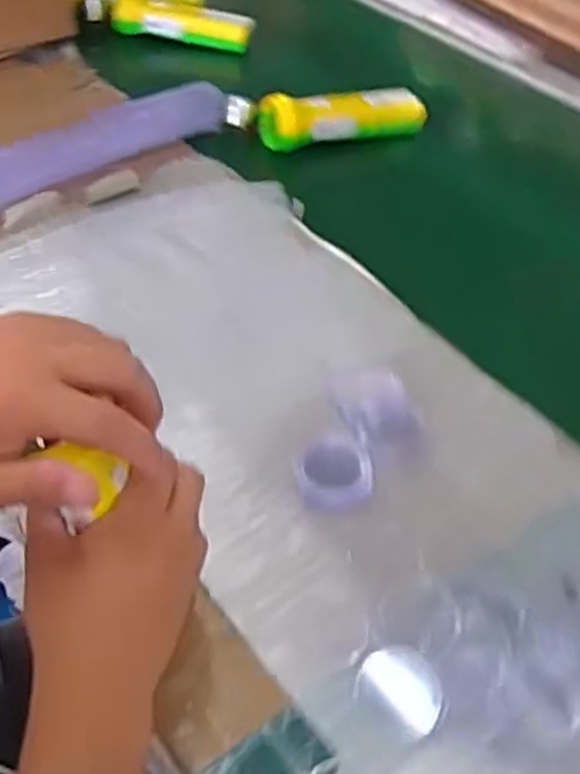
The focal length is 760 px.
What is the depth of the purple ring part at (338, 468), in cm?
48.8
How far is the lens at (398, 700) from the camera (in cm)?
40.6
